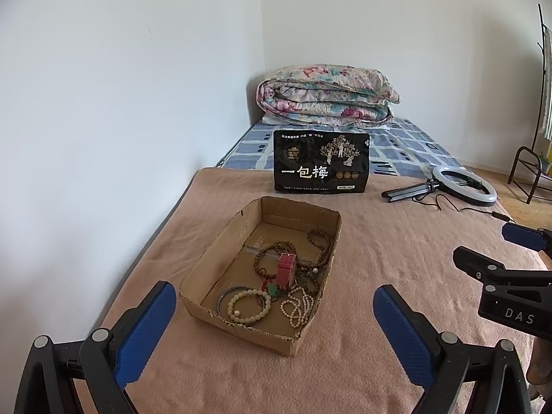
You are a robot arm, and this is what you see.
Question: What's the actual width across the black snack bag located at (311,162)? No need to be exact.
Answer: 15 cm, roughly.

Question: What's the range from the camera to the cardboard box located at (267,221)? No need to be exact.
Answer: The camera is 49 cm from the cardboard box located at (267,221).

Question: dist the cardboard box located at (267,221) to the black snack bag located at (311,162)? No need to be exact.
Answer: I get 18 cm.

